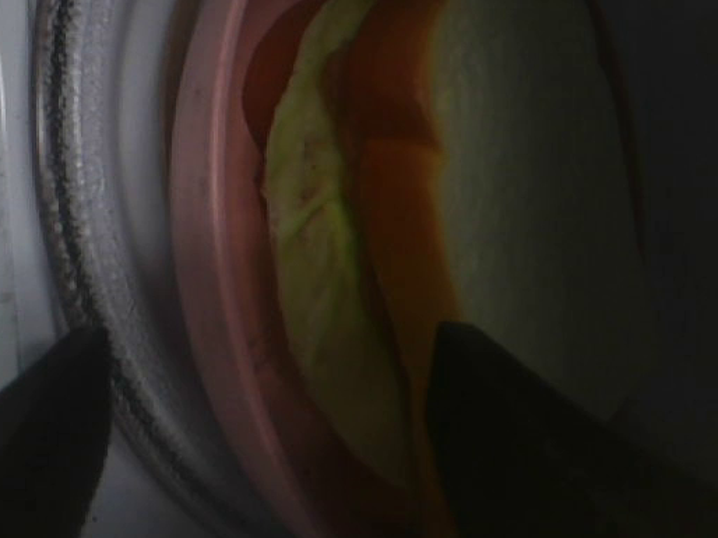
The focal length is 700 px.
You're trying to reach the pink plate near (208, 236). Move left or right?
left
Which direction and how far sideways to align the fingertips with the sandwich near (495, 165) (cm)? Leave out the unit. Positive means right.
5.3
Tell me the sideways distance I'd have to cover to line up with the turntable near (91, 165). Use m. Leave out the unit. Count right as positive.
-0.038
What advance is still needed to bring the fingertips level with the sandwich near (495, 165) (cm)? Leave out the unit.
5.3
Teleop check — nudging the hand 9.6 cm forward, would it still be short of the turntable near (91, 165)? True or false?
False
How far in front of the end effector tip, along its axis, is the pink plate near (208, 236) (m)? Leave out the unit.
0.016
